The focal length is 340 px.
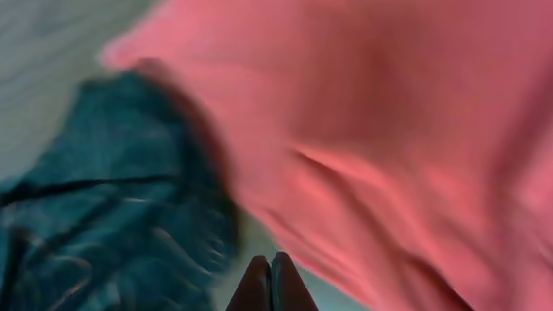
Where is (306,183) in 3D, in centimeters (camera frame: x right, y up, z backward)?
(1.9, -1.8, -22.0)

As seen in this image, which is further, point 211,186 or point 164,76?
point 164,76

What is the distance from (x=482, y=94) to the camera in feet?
0.634

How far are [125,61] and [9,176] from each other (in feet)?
0.502

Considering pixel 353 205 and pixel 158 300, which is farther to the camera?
pixel 158 300

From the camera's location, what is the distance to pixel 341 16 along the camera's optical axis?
0.760 ft

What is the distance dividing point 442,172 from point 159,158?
19.3cm

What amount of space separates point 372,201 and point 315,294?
6.7 centimetres

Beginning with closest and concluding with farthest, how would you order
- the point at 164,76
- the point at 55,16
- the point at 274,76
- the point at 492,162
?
the point at 492,162
the point at 274,76
the point at 164,76
the point at 55,16

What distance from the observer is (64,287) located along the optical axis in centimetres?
26.0

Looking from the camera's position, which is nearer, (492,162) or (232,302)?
(232,302)

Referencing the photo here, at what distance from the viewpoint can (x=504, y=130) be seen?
18.7 cm

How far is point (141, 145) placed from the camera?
0.262 meters

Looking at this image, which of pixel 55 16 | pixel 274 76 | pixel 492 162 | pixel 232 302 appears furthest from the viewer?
pixel 55 16

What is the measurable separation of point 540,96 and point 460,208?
7.3 centimetres

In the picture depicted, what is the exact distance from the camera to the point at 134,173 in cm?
25.9

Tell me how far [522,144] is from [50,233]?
1.105ft

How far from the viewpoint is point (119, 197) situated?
258mm

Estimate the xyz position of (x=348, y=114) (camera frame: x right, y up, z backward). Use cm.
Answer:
(4.6, 2.7, -21.9)

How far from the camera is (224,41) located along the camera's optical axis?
25.6 cm

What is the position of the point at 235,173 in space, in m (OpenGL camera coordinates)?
(-0.028, -0.013, -0.235)

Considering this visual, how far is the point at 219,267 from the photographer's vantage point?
0.228 m

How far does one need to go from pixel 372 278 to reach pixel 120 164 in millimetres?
202
